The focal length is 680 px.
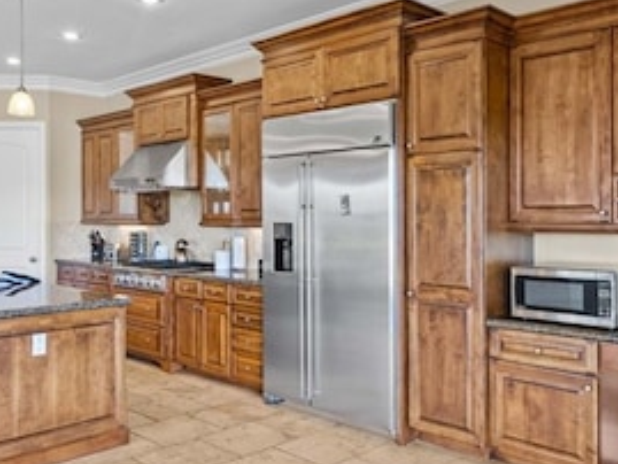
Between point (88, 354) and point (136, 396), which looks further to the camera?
point (136, 396)

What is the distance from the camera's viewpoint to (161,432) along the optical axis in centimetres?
436

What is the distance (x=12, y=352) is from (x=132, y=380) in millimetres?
2144

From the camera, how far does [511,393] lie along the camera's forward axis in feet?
12.1

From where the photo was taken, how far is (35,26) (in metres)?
5.55

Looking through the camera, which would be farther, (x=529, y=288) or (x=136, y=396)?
(x=136, y=396)

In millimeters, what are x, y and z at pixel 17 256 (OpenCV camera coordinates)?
(-3268, 264, 7608)

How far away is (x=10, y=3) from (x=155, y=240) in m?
2.94

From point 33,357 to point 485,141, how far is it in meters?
2.76

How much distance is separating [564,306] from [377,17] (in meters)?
2.02

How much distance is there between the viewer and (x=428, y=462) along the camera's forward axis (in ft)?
12.6

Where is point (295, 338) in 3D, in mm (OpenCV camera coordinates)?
(-94, 737, 4704)

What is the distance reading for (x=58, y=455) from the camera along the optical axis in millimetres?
3855

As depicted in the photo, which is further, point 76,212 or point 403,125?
point 76,212

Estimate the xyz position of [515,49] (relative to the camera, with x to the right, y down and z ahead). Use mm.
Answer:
(1192, -1054, 3854)

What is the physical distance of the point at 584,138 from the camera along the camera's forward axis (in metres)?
3.60

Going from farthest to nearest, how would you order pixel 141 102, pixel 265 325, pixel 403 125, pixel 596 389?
1. pixel 141 102
2. pixel 265 325
3. pixel 403 125
4. pixel 596 389

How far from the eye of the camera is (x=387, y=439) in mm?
4189

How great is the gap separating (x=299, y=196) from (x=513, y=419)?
6.41ft

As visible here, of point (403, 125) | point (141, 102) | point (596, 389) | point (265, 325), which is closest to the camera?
point (596, 389)

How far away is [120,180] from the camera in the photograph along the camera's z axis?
21.5ft

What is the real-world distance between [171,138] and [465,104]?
3368 mm

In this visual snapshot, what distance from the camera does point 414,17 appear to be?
4.10 m
